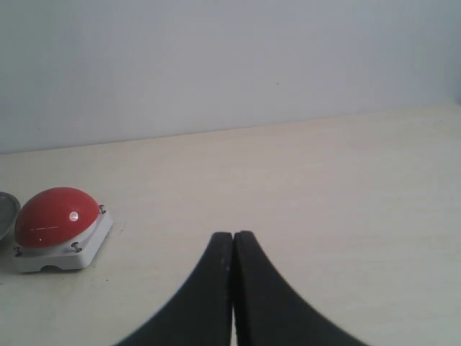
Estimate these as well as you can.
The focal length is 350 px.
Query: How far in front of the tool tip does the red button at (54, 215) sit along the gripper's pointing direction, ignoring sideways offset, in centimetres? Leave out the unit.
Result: 24.3
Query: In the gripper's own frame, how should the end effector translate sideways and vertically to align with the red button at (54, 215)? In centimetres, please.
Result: left by 18.8, then down by 11.8
